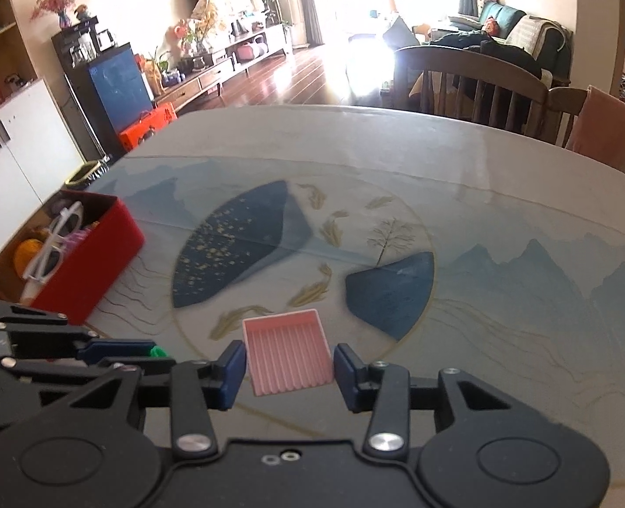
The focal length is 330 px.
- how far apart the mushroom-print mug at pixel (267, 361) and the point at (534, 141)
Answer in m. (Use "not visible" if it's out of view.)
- not visible
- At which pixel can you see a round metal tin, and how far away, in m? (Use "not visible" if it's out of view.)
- not visible
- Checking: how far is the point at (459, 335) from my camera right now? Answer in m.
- 0.220 metres
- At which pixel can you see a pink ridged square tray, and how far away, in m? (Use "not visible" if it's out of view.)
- (285, 347), 0.148 metres
